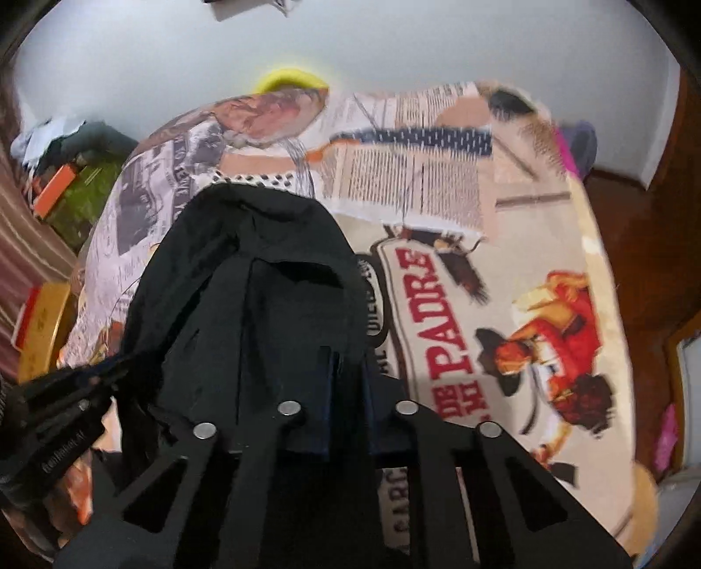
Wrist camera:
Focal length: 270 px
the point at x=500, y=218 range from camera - 27 cm
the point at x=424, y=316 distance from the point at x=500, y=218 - 17 cm
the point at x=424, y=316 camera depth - 20 cm
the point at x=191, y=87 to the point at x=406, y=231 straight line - 122 cm
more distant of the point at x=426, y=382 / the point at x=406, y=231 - The point at x=406, y=231
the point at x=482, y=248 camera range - 26 cm
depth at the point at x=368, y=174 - 30 cm
